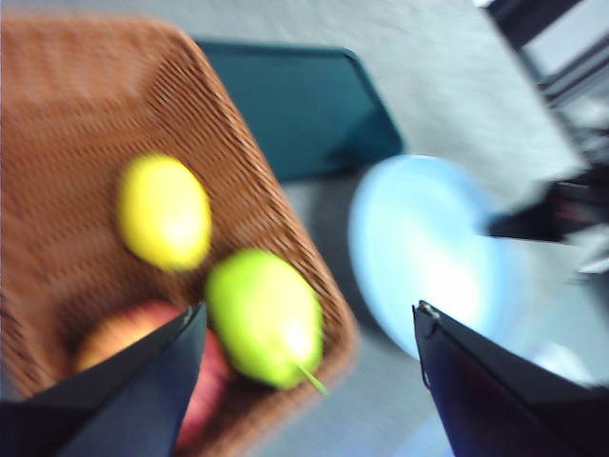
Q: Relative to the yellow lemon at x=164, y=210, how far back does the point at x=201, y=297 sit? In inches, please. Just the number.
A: 1.8
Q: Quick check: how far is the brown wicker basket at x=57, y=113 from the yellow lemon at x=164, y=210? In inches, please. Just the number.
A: 4.9
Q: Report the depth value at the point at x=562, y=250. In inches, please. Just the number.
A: 27.2
